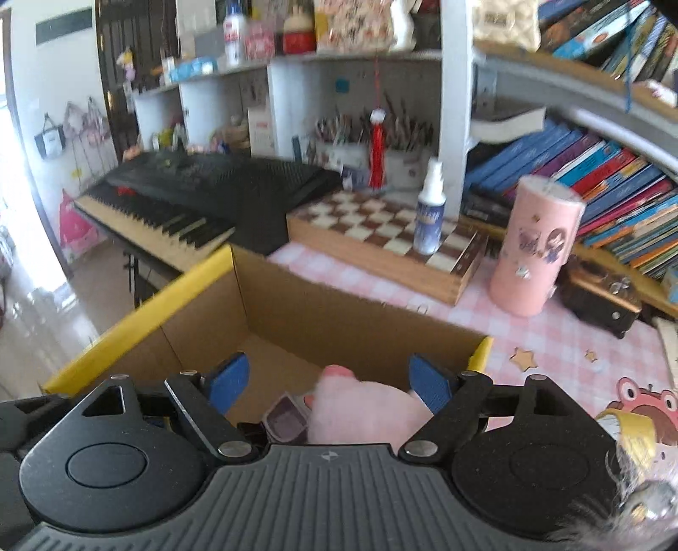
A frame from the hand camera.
(1) Is the surface at x=82, y=296 or is the surface at x=507, y=61 the farther one from the camera?
Solution: The surface at x=82, y=296.
(2) How far away from the viewer does the surface at x=325, y=32 sit?
Solution: 39.3 centimeters or so.
(3) the surface at x=159, y=45 or the surface at x=275, y=84 nearer to camera
Solution: It's the surface at x=275, y=84.
(4) Next: the surface at x=212, y=40 or the surface at x=529, y=489, which is closer to the camera?
Solution: The surface at x=529, y=489, I think.
(5) Let me check the distance from the surface at x=159, y=45 to the surface at x=212, y=40.
Solution: Close to 55.9 centimeters.
